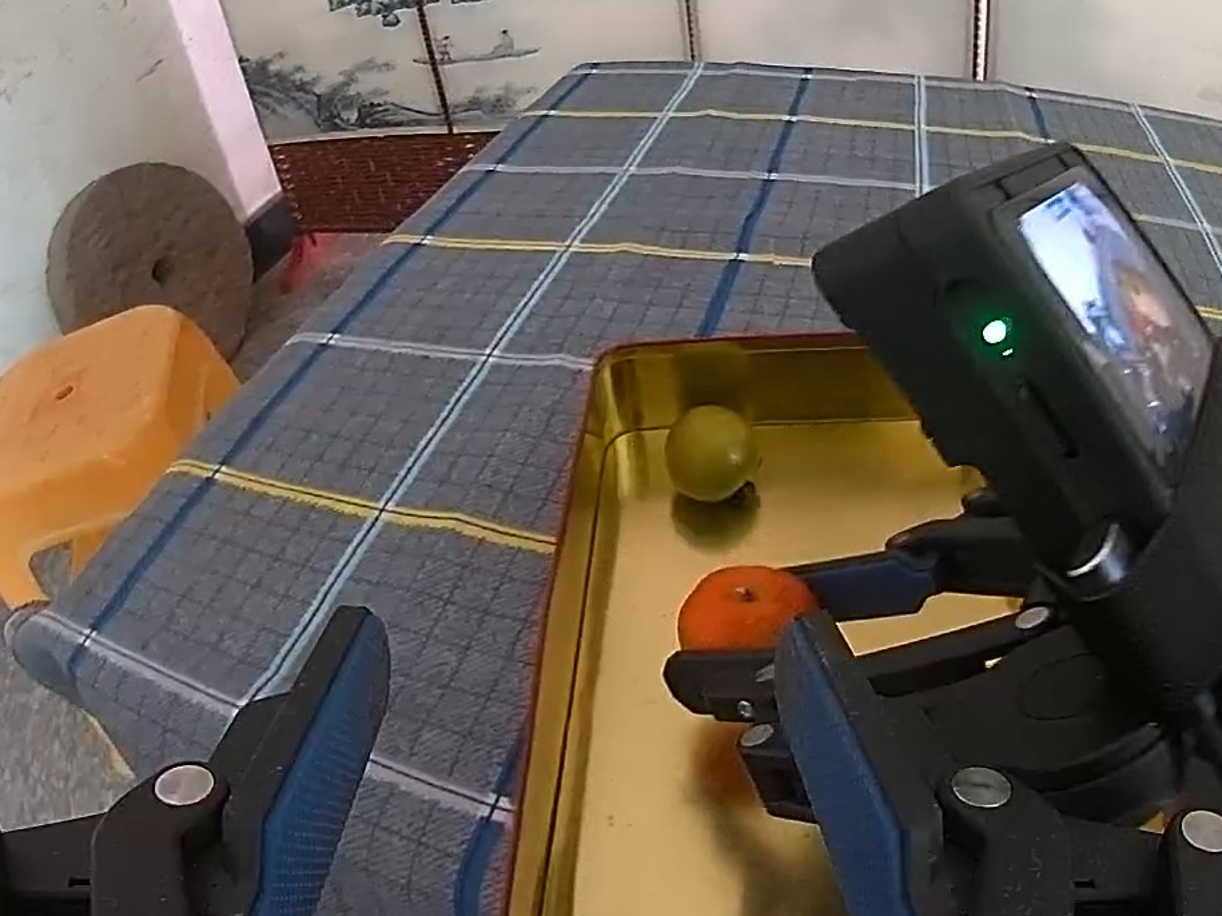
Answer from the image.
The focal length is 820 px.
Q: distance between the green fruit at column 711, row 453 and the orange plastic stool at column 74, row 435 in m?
0.70 m.
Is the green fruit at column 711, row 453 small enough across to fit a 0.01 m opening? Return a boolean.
False
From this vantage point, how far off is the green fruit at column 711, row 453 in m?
0.31 m.
